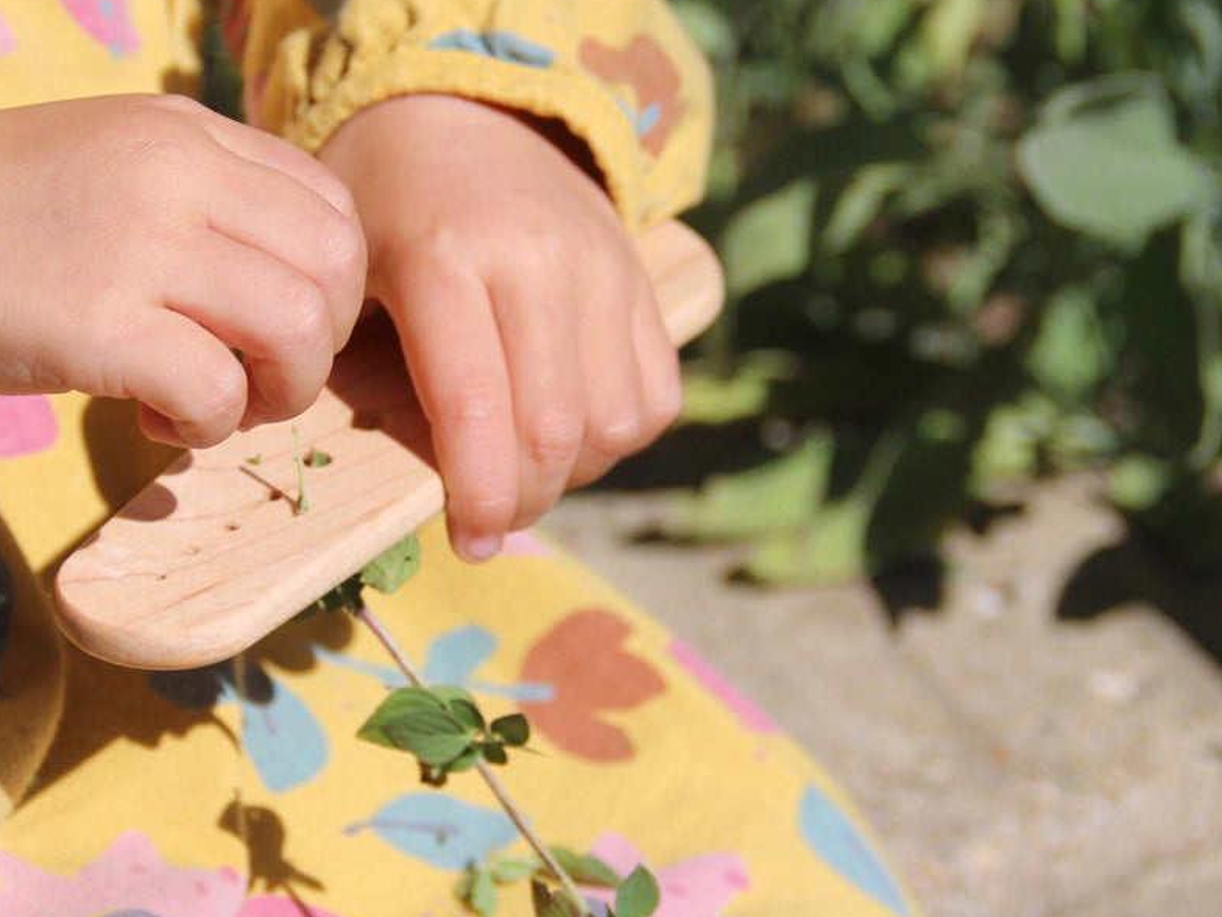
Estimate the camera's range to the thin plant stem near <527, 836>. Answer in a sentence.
It's roughly 463 mm from the lens.
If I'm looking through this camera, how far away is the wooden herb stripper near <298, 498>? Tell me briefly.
Roughly 440 mm.
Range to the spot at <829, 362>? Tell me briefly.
Somewhere near 828 mm.
